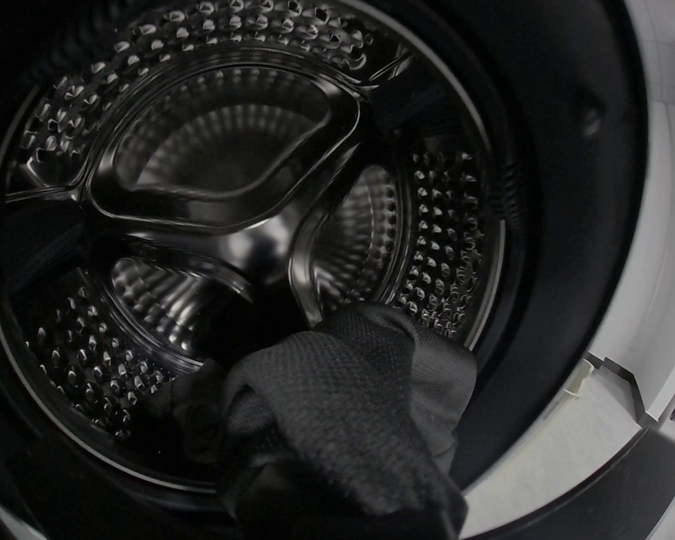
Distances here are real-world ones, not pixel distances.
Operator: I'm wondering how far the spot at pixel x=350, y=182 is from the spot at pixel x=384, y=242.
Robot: It's about 13.7 cm.
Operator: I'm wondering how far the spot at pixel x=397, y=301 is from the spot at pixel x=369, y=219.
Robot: It's about 14.8 cm.
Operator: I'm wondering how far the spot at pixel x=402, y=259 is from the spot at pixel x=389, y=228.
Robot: It's about 6.0 cm.
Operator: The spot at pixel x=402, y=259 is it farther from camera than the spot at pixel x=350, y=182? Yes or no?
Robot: Yes
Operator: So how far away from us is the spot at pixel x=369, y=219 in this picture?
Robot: About 34.7 cm from the camera.
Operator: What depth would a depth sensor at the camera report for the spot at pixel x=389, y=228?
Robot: Depth: 37.1 cm.
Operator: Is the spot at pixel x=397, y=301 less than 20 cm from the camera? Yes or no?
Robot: No
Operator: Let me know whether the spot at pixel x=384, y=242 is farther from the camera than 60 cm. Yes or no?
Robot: No
